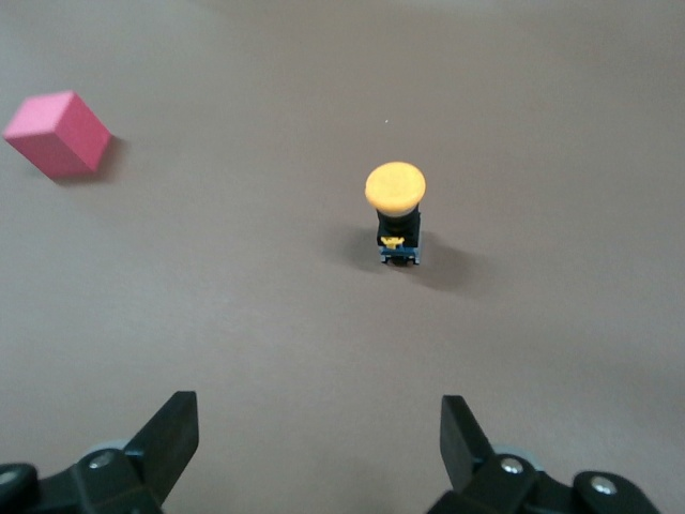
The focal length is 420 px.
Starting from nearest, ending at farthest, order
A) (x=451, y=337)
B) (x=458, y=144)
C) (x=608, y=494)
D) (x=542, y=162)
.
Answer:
(x=608, y=494), (x=451, y=337), (x=542, y=162), (x=458, y=144)

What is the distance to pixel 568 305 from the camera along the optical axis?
0.28 metres

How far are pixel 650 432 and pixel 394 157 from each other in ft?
0.88

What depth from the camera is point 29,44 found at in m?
0.64

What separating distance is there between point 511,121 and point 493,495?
34.5 cm

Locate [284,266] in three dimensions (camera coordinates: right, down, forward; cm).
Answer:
(-5.0, 0.4, 33.6)

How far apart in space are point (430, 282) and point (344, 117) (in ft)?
0.66

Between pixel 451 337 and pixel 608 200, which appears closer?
pixel 451 337

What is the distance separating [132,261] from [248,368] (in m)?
0.16

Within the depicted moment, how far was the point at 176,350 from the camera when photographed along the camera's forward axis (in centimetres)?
31.8

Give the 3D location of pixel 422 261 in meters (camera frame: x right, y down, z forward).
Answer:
(0.057, 0.000, 0.313)

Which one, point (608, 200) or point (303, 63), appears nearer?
point (608, 200)

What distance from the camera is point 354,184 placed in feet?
1.19

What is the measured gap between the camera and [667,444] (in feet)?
0.74

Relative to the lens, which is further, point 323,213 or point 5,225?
point 5,225

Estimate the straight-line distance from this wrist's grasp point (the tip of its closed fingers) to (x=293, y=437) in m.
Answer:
0.12

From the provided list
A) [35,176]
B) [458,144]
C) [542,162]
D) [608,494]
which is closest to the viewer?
[608,494]

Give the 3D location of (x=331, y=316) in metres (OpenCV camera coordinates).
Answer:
(-0.011, 0.040, 0.306)

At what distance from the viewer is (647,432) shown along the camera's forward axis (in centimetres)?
23.1

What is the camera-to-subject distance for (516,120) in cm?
36.5

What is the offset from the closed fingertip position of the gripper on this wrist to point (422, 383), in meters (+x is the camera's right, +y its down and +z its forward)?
(0.060, 0.017, 0.104)

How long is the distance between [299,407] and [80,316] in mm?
216

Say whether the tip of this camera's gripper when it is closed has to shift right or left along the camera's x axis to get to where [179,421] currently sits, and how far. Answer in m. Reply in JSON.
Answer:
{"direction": "left", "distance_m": 0.044}

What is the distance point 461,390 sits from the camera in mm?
262

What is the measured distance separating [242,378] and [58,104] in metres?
0.35

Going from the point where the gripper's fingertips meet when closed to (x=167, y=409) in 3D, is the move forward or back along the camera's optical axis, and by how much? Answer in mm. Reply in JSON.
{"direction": "back", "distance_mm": 31}

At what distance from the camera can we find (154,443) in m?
0.12
